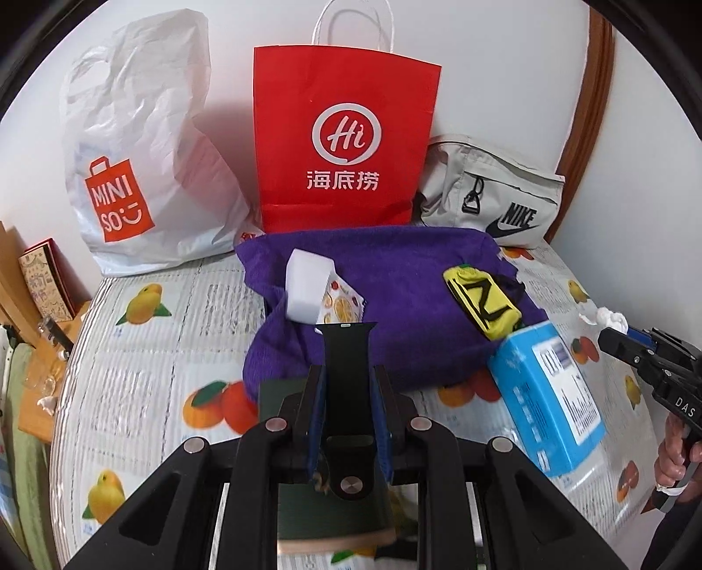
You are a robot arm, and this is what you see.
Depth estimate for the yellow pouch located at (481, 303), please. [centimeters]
Somewhere near 29.7 centimeters.
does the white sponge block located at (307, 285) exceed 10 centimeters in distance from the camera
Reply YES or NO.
YES
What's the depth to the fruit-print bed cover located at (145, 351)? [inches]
Roughly 9.1 inches.
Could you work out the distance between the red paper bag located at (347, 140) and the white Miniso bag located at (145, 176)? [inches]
Around 9.3 inches.
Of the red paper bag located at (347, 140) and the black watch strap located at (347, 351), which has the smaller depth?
I'd say the black watch strap.
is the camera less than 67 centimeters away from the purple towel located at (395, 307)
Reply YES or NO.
YES
